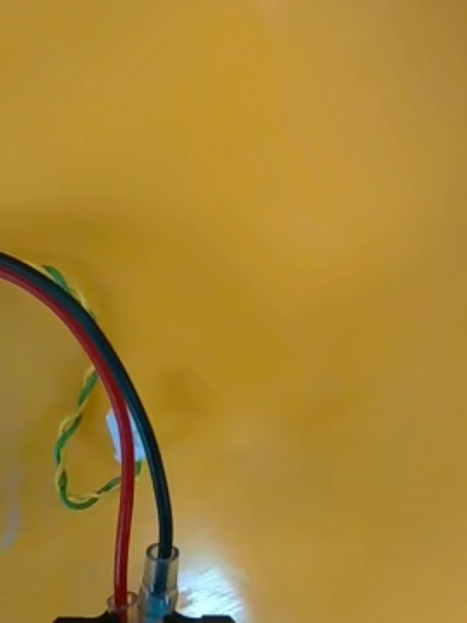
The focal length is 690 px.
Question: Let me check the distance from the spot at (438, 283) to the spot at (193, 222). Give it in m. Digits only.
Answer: 0.041

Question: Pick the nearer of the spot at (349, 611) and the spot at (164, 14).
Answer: spot at (164, 14)

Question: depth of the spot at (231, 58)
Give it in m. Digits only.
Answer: 0.103

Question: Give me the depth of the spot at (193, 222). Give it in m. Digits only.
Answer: 0.112

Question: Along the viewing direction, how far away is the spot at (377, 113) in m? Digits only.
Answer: 0.107

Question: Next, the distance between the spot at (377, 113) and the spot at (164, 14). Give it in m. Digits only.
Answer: 0.035

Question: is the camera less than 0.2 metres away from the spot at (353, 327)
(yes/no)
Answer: Yes.

